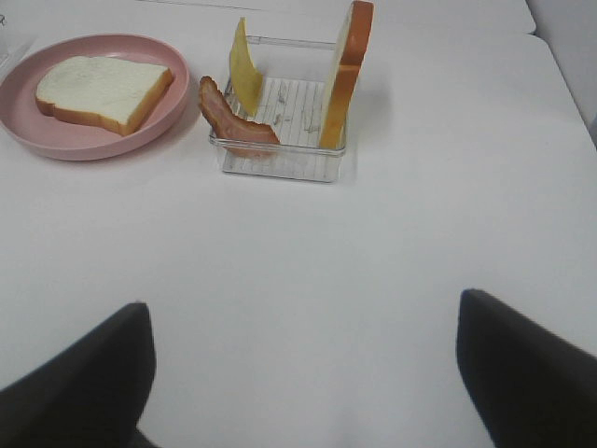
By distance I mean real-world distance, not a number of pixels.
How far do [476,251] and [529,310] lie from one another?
0.215 feet

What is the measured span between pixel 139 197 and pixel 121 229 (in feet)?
0.13

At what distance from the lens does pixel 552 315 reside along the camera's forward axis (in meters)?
0.39

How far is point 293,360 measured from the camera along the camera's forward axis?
14.06 inches

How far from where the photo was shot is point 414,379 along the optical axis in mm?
352

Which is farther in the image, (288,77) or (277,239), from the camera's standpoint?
(288,77)

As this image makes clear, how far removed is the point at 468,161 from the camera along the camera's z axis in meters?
0.50

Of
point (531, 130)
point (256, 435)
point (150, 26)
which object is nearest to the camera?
point (256, 435)

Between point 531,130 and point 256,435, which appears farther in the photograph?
point 531,130

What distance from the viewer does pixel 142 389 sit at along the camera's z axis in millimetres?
110

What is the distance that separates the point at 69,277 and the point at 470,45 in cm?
57.6

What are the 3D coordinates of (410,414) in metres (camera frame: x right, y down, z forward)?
(0.080, 0.148, 0.335)

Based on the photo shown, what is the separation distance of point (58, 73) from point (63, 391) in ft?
1.80

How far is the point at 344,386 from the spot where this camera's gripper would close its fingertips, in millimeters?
250

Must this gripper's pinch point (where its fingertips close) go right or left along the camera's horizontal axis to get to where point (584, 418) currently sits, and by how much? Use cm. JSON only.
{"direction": "right", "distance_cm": 4.4}

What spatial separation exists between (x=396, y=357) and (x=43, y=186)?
0.37m

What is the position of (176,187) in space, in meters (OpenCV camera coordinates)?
(-0.122, -0.020, 0.468)

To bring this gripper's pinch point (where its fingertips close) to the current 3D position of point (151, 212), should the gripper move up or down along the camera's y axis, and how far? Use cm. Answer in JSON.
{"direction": "up", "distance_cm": 2.7}

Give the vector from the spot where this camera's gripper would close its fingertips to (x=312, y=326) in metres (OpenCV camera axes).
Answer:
(0.011, 0.064, 0.256)

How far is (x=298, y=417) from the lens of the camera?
33.1 centimetres

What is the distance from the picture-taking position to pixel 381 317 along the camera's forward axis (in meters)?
0.38

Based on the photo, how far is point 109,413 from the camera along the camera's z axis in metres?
0.09

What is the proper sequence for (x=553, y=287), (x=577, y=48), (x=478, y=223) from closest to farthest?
(x=553, y=287) → (x=478, y=223) → (x=577, y=48)

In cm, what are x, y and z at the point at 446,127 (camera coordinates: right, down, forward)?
(17.0, -9.2, 53.9)

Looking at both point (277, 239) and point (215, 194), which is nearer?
point (277, 239)

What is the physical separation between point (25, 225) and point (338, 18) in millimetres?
498

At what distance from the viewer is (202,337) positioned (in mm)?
368
